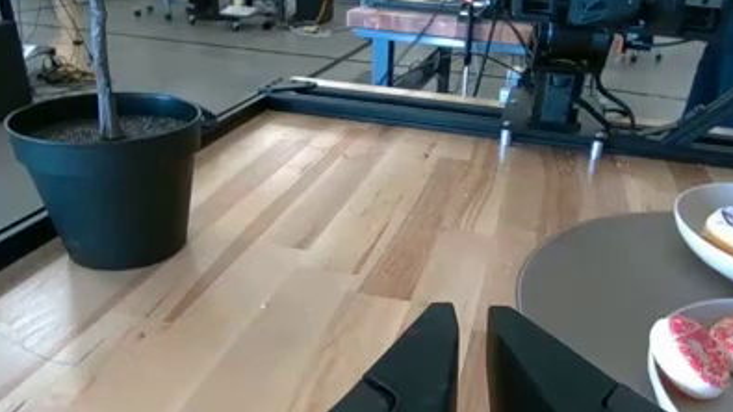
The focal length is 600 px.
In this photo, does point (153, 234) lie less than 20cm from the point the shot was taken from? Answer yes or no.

no

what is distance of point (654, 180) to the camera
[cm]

65.2

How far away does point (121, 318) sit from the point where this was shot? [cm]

40.1

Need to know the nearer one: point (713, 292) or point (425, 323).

point (425, 323)

